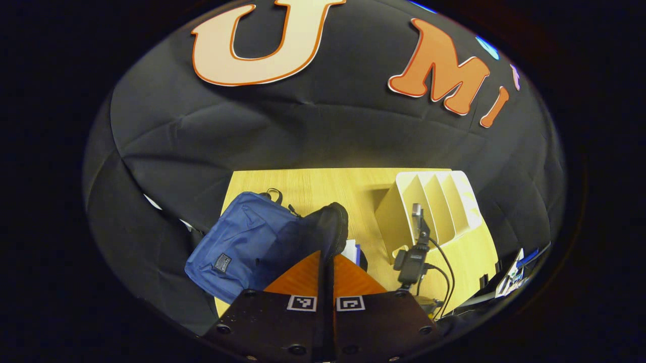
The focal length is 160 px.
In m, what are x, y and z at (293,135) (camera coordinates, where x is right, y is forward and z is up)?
(-0.083, 0.449, 0.163)

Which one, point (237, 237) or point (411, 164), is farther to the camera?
point (411, 164)

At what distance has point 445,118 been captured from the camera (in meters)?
0.386

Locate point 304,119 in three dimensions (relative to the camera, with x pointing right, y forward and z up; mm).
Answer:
(-47, 392, 195)

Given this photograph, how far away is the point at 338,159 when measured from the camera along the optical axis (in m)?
0.584

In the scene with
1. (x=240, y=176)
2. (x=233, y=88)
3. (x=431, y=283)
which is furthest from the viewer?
(x=240, y=176)

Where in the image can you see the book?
(353, 249)

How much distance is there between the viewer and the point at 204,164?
46.6 cm

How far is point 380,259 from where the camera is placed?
426mm

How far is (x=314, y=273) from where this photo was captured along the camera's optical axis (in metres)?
0.098

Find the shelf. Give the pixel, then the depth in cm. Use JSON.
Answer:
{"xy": [429, 212], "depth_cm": 37.5}

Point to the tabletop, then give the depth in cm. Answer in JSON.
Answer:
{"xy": [328, 186], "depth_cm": 59.3}

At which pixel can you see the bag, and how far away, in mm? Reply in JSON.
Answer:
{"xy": [242, 242], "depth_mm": 323}

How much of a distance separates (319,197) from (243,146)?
12.83 inches

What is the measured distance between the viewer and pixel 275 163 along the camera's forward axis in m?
0.576

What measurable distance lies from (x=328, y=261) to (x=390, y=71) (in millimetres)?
410

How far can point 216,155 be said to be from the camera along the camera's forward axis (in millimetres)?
457

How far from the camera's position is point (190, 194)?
1.660 feet

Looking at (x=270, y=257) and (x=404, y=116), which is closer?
(x=270, y=257)

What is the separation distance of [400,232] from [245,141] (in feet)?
1.777

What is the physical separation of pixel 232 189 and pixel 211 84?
0.429 m
